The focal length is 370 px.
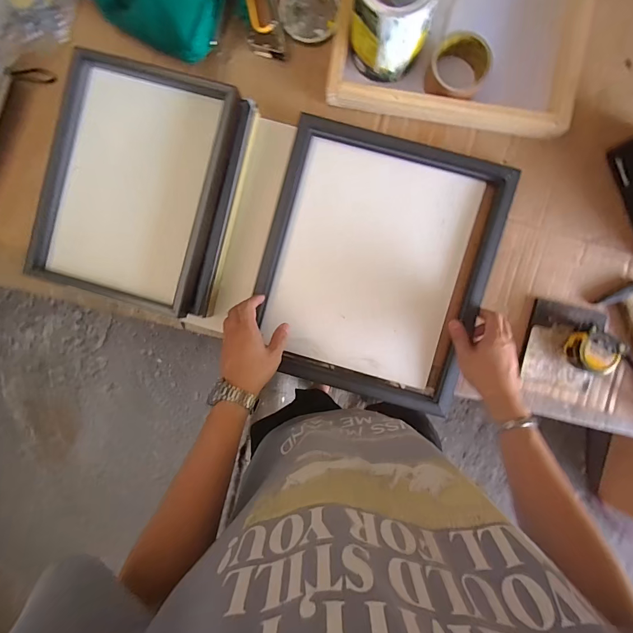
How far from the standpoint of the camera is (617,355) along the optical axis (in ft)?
1.750

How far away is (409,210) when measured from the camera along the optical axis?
0.581 meters

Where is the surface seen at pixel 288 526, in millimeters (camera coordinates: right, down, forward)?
(-24, 175, 306)

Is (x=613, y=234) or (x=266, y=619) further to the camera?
(x=613, y=234)

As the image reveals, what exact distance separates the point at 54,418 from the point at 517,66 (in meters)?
1.714

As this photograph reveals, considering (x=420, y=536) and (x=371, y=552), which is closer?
(x=371, y=552)

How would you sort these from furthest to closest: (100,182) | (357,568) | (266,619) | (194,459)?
(100,182), (194,459), (357,568), (266,619)

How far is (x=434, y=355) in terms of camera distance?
0.586 meters

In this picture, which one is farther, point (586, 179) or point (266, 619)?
point (586, 179)

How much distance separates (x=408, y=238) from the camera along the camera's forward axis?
22.99 inches

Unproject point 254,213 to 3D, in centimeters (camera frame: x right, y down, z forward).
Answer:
(-9.9, -16.3, 58.1)

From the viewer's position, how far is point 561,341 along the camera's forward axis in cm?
56.9

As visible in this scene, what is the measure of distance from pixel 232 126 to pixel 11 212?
422 mm

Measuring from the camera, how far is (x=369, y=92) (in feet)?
1.788

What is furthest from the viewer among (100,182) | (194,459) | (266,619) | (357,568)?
(100,182)

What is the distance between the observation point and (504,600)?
256 millimetres

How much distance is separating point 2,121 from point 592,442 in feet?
5.993

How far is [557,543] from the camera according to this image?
0.375m

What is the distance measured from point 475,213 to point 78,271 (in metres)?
0.608

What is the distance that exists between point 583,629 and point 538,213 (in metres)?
0.521

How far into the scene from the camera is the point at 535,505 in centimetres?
39.9

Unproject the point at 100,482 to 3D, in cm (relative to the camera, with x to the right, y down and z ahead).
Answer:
(-82.0, 63.0, 139.1)

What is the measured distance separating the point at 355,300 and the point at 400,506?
31.9 cm
